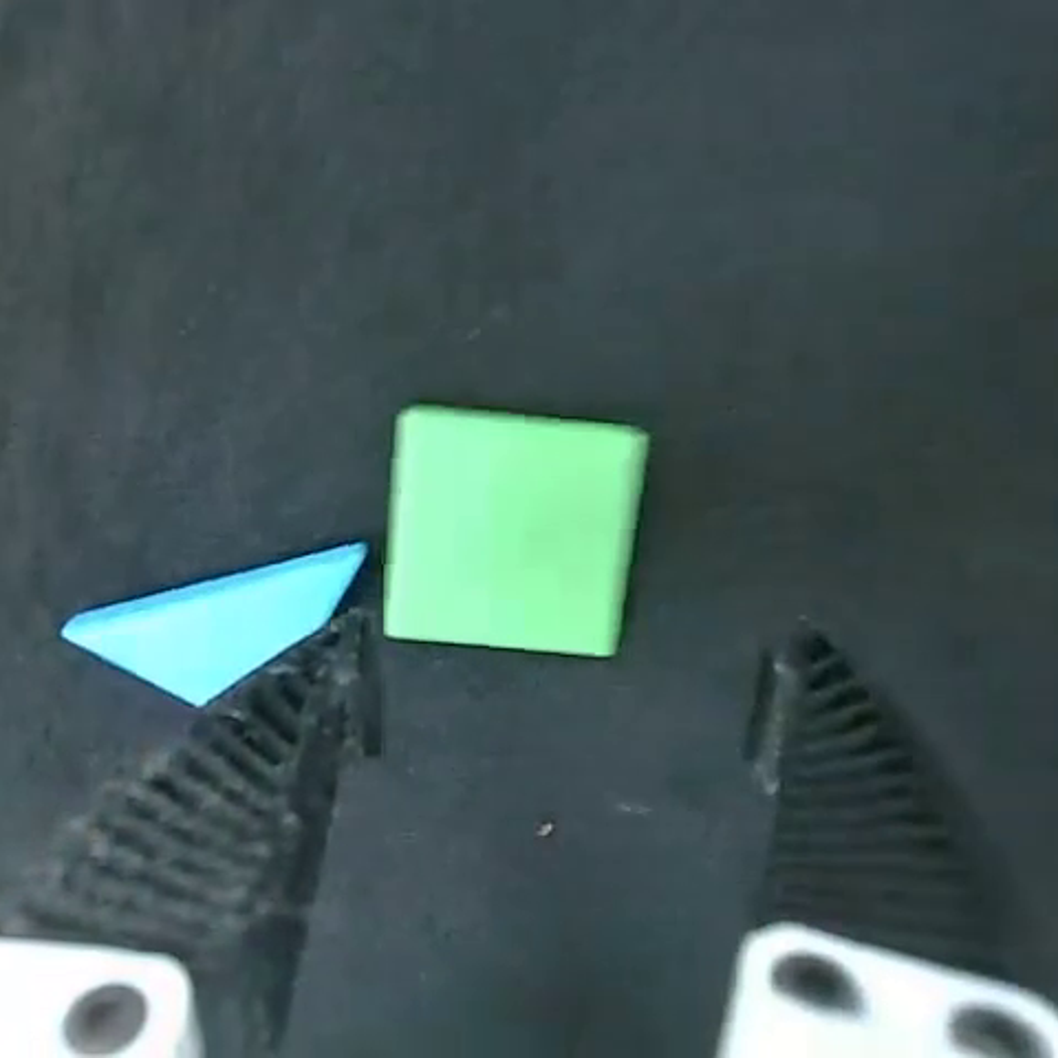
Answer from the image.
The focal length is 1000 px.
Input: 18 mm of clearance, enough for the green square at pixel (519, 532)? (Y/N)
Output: N
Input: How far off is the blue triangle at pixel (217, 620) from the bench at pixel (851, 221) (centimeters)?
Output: 11.2
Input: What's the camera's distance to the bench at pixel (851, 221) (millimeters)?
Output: 147
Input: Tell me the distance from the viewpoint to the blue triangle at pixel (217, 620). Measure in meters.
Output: 0.154
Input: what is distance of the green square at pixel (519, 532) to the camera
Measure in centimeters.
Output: 14.8
